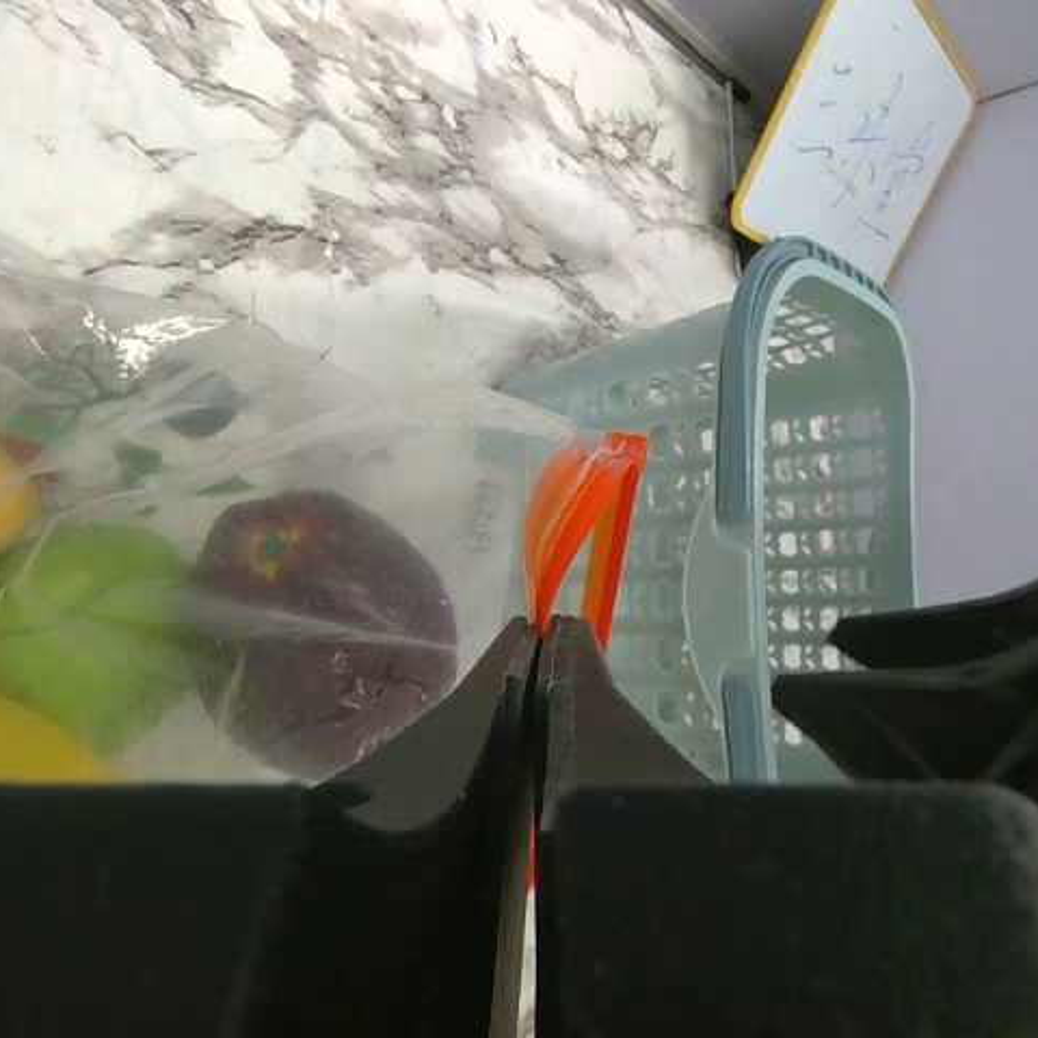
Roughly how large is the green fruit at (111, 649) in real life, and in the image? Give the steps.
Actual size ≈ 6.3 cm
Edges: (16, 548), (168, 708)
Apparent size = √((168 - 16)² + (708 - 548)²) = 221 px
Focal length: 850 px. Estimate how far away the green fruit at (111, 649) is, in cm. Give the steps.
Depth = focal length × actual size / apparent size = 850 × 6.3 / 221 = 24.2 cm
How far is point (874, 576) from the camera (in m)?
0.466
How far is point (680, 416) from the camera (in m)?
0.342
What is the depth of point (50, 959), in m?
0.029
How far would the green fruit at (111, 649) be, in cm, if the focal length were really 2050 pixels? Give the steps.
Depth = focal length × actual size / apparent size = 2050 × 6.3 / 221 = 58.4 cm
